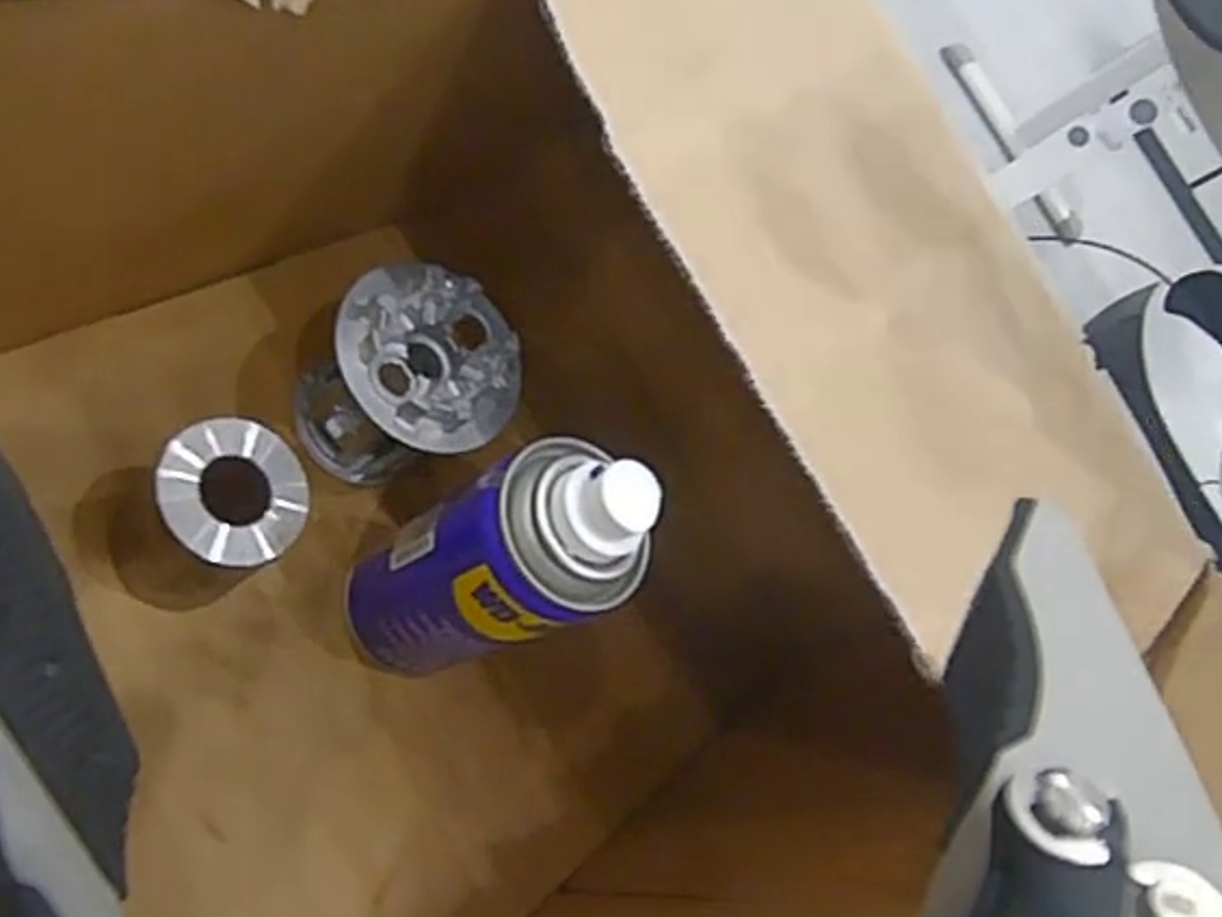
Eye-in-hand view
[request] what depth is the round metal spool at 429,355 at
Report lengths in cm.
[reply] Maybe 30.3 cm.
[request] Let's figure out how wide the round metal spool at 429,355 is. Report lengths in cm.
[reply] Probably around 6.7 cm.
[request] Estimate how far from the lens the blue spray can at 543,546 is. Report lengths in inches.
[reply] About 9.4 in.
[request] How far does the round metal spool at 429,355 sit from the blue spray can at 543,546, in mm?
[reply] Around 88 mm.
